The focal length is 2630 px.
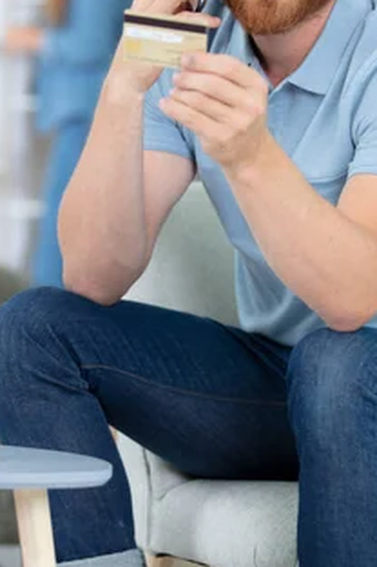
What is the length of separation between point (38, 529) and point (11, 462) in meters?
0.07

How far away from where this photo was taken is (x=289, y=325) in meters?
2.92

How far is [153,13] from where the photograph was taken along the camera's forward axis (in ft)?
8.51

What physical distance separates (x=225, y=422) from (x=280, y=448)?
0.08 meters

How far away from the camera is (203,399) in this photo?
2801 mm

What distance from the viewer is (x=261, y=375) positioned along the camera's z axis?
2874mm

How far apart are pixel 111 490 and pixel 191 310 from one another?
22.9 inches

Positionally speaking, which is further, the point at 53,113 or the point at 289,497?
the point at 53,113

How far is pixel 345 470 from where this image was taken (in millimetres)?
2421

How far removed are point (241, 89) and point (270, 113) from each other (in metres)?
0.51

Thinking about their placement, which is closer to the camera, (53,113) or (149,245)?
(149,245)

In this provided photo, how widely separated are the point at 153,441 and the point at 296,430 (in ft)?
1.30

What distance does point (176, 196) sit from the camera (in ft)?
9.82

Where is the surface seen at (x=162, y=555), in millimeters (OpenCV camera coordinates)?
(-30, 314, 3038)

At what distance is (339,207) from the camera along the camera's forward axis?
2.54 metres

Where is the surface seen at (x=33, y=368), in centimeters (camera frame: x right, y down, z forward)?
(-16, 9, 266)

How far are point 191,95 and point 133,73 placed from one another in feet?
1.00

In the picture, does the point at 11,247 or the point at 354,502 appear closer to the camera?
the point at 354,502

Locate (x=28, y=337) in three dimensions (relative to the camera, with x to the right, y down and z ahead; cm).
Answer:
(-16, 6, 268)

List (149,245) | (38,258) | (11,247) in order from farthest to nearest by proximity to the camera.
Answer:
(11,247)
(38,258)
(149,245)

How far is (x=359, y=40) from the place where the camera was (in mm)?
2813

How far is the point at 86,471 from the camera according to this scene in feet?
7.34

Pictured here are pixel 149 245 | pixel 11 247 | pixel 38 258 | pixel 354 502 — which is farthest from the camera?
pixel 11 247
